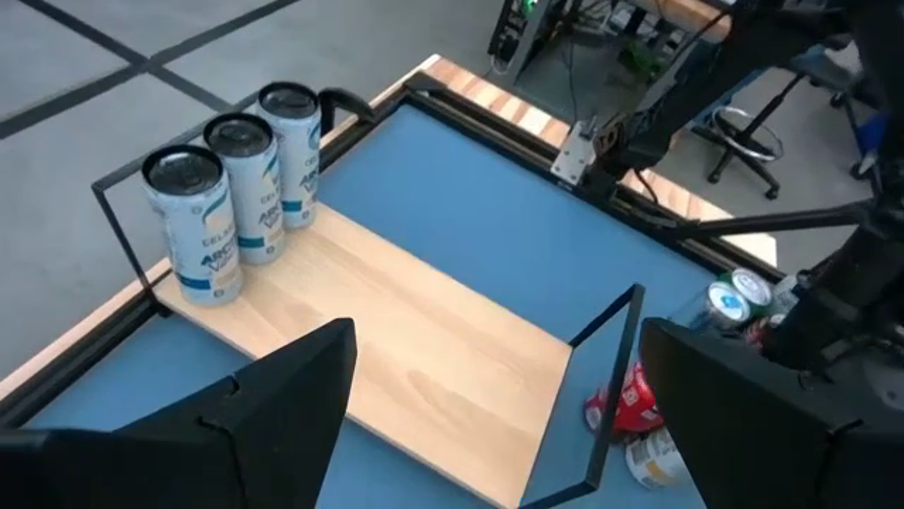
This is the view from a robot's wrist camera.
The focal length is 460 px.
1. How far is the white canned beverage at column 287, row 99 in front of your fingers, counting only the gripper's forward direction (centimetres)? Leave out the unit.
35.1
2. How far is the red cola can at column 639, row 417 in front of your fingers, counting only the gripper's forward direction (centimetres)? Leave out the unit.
29.0
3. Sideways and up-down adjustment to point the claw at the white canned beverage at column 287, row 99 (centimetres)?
left by 16.8 / up by 5.0
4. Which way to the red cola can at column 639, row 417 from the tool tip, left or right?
right
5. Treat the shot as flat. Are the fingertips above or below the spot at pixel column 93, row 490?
above
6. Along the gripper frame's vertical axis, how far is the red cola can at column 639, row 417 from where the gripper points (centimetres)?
down by 25.9
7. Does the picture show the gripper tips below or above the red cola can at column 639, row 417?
above
